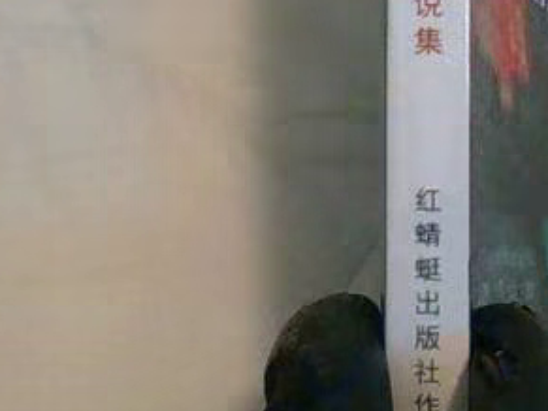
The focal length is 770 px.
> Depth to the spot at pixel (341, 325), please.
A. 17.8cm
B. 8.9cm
B.
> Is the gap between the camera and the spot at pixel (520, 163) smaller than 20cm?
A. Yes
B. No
A.
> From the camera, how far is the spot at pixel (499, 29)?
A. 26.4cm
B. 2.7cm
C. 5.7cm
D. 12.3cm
D.
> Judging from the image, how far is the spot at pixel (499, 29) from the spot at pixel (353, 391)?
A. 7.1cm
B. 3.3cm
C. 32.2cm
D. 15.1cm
A.
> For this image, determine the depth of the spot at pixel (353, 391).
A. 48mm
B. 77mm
B.
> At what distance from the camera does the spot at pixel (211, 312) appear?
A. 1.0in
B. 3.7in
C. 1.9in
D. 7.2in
D.
